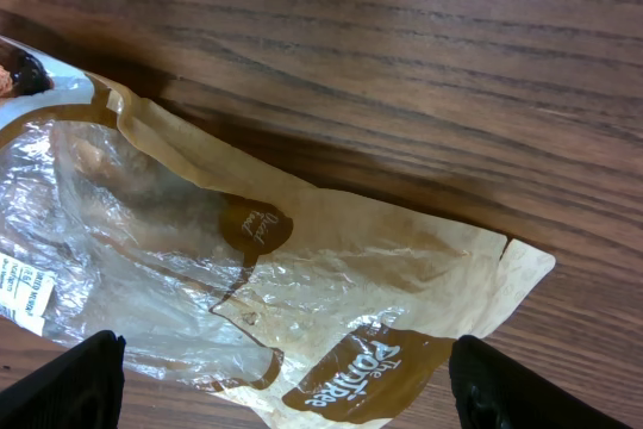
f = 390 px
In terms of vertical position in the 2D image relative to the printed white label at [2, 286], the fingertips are further down.
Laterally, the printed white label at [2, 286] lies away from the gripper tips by 4 inches left.
